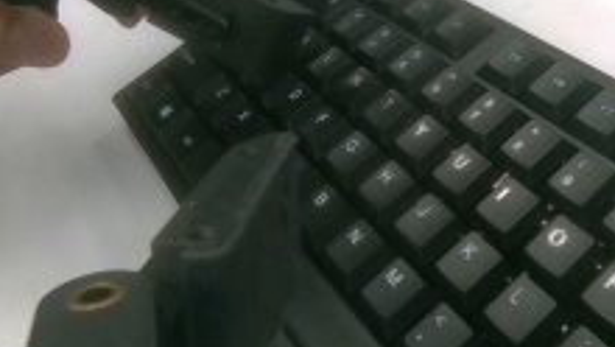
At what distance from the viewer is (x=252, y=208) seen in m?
0.078

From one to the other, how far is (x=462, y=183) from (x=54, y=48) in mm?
147

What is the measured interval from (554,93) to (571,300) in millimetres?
65

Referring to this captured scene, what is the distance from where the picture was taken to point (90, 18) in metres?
0.362

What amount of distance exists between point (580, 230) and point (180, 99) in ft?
0.546

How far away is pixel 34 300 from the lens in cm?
24.5

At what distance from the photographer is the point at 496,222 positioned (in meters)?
0.160

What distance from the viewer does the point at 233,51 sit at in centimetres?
17.4

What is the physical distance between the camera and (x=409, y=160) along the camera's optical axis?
187mm

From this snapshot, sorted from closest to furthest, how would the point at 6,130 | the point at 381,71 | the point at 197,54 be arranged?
the point at 381,71
the point at 197,54
the point at 6,130

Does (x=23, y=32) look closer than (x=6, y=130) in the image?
Yes

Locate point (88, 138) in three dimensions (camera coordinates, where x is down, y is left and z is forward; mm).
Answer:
(-16, 97, 293)

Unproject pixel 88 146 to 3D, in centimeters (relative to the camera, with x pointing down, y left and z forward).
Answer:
(-1.3, 9.6, 29.0)

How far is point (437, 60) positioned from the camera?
20.4 cm

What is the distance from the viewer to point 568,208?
0.155 meters

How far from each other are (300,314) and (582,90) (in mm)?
106

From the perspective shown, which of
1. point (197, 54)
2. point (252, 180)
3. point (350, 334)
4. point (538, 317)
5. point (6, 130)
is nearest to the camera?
point (252, 180)

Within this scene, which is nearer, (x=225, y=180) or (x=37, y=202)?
(x=225, y=180)

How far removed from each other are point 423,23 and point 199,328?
0.174m

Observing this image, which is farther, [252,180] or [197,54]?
[197,54]

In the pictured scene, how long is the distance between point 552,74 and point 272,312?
134 mm

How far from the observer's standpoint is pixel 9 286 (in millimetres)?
255

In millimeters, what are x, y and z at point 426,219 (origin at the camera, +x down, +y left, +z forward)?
(13, -34, 170)
